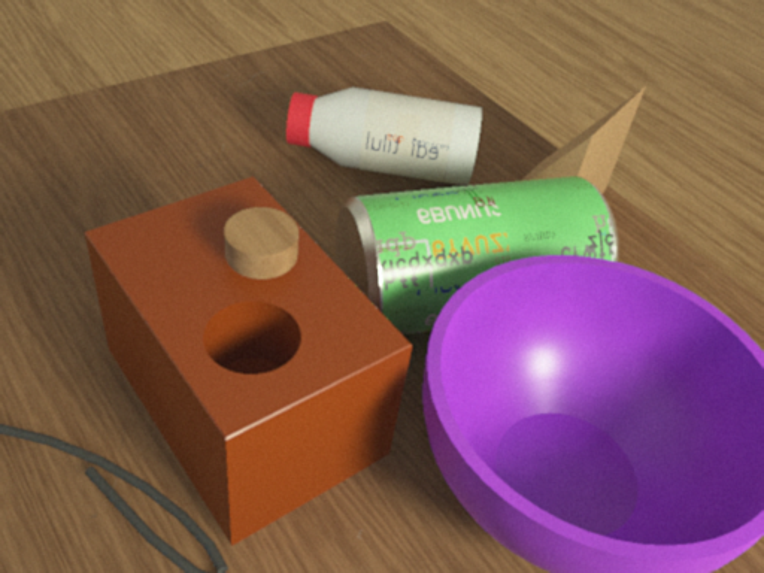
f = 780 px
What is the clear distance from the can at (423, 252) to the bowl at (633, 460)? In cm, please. 0.9 cm.
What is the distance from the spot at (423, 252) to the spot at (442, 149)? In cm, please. 12.1 cm.
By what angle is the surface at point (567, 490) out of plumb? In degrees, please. 90°.
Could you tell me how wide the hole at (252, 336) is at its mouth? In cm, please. 3.4 cm.
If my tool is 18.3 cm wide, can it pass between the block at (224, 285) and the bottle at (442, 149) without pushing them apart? No.
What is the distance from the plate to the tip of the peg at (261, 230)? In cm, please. 1.2 cm.
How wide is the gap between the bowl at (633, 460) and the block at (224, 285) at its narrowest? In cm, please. 0.6 cm.
